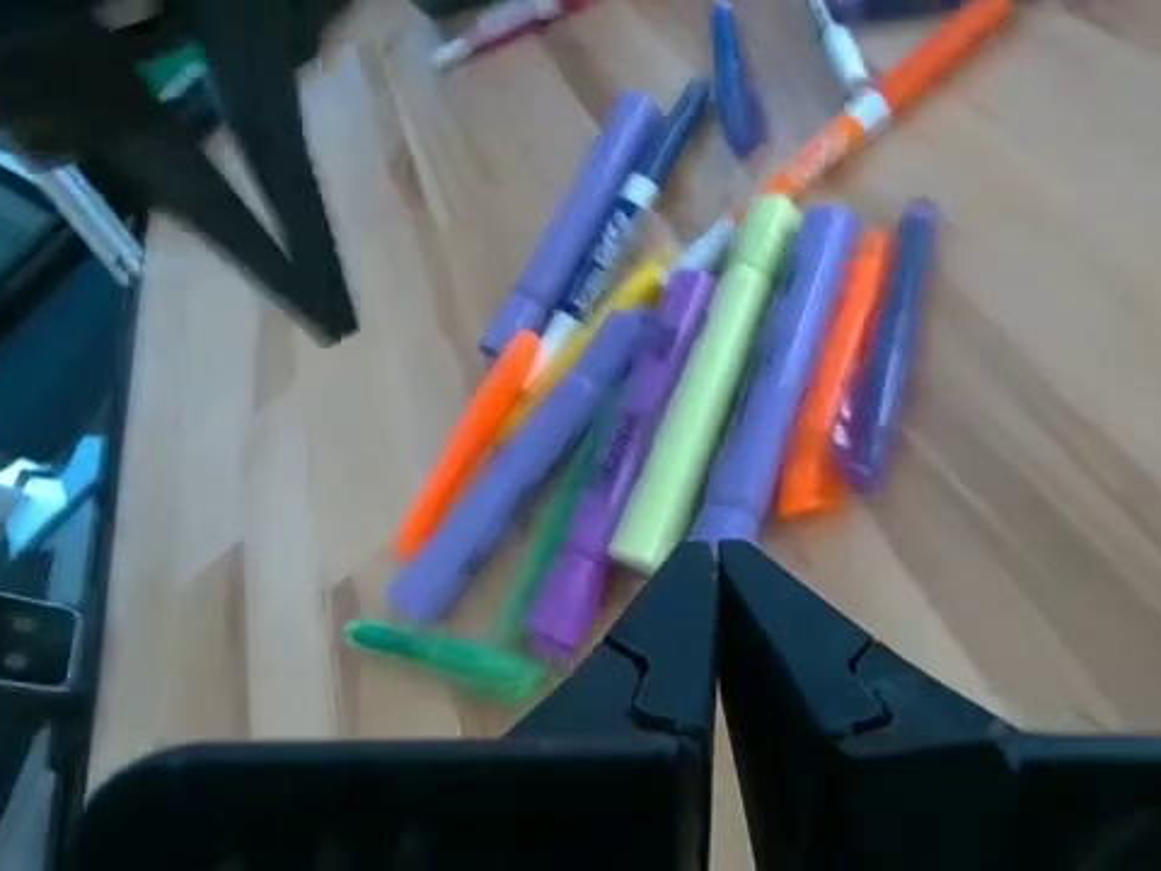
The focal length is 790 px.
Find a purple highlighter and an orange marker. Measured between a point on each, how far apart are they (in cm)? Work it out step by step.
Purple highlighter: pixel (569, 601), depth ≈ 21.1 cm
Orange marker: pixel (499, 390), depth ≈ 26.3 cm
Offset in the image plane ≈ 6.6 cm
Depth offset = 26.3 − 21.1 = 5.2 cm
Distance = √(offset in the image plane² + depth offset²) = √(6.6² + 5.2²) = 8.4 cm
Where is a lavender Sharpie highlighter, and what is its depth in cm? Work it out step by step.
Position in the image: (429, 584)
Opposite edges: (405, 615), (647, 312)
Apparent size = √((647 − 405)² + (615 − 312)²) = 388 px
Physical size ≈ 12.0 cm
Depth = focal length × physical size ÷ apparent size = 790 × 12.0 ÷ 388 = 24.4 cm
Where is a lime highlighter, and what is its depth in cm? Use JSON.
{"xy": [656, 518], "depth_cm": 20.7}
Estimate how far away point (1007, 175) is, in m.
0.217
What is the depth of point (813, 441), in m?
0.201
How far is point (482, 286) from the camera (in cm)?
32.3
